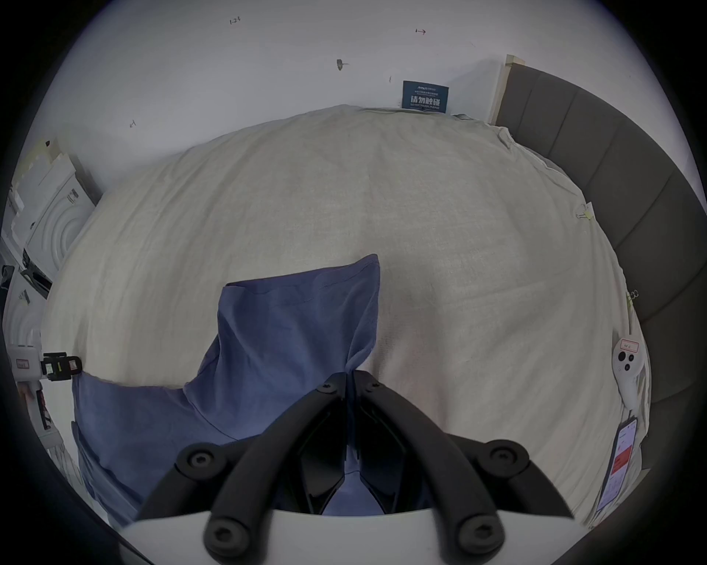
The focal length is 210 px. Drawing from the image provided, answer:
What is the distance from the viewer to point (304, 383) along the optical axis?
14.9 cm

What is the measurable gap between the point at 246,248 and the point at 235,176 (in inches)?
8.34

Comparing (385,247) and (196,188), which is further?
(196,188)

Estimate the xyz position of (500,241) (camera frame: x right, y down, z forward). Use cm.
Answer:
(18.5, -5.3, 22.0)

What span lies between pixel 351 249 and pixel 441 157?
27.9 centimetres

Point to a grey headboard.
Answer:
(612, 172)

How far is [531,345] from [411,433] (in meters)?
0.195

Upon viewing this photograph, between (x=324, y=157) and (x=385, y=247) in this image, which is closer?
(x=385, y=247)

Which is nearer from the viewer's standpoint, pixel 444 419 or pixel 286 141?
pixel 444 419

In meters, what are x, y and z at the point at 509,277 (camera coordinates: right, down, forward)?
(0.177, -0.006, 0.195)

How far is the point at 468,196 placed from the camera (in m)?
0.264

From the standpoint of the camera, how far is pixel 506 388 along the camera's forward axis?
0.144m

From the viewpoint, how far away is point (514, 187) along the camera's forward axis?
280mm

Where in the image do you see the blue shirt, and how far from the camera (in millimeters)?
(290, 336), 169 millimeters

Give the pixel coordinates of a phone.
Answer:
(619, 457)

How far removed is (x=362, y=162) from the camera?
318mm

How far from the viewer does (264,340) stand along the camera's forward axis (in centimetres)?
16.8

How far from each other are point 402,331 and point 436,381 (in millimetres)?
53

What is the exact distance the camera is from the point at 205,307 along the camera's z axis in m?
0.196

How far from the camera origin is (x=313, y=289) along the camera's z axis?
18.8 centimetres

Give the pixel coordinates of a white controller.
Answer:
(628, 368)
